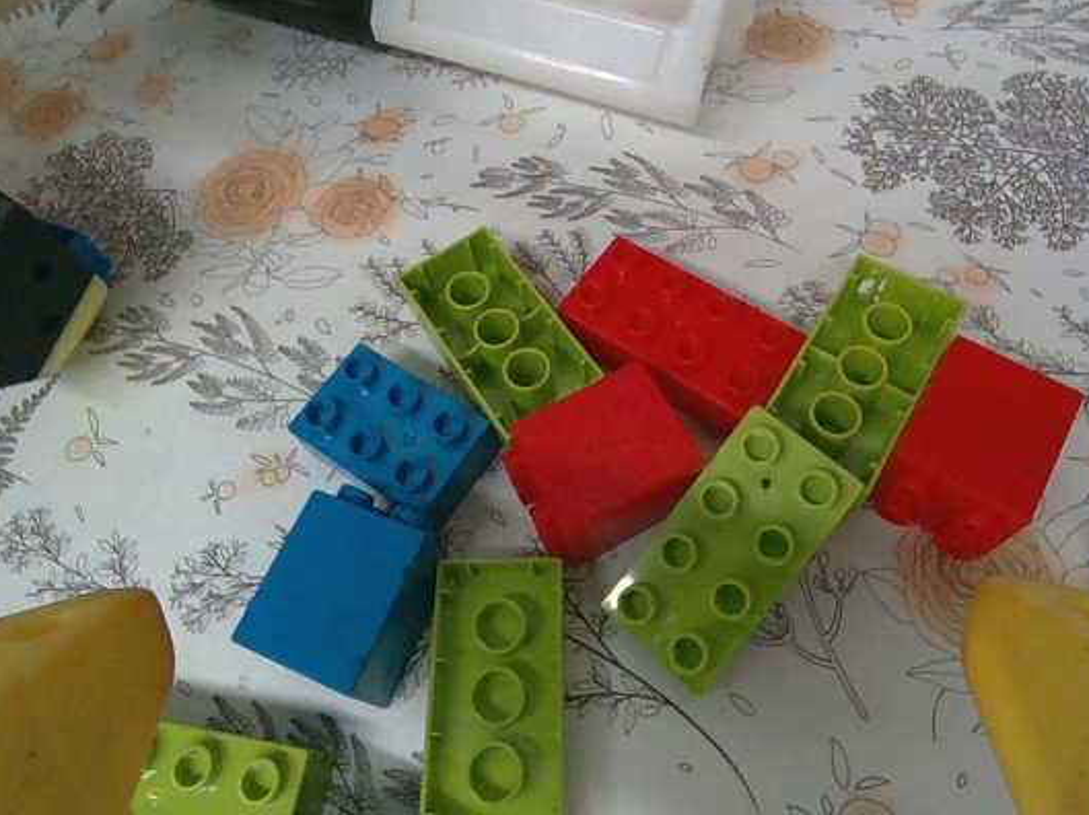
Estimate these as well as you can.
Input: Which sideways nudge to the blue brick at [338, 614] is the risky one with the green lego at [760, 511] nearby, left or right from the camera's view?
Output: right
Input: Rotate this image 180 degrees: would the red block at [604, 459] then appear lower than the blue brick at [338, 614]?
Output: yes
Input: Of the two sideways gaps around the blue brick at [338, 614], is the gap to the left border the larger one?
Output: no
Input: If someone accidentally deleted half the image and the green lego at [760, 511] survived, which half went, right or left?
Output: left
